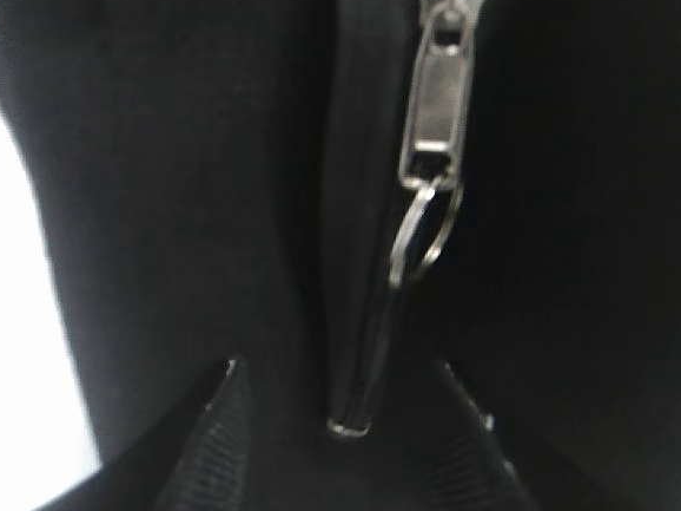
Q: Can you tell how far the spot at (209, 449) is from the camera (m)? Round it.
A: 0.09 m
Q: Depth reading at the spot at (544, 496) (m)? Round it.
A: 0.07 m
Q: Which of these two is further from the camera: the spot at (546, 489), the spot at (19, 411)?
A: The spot at (19, 411)
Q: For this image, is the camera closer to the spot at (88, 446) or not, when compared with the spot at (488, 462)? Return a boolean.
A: False
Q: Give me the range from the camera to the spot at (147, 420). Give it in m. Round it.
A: 0.15 m
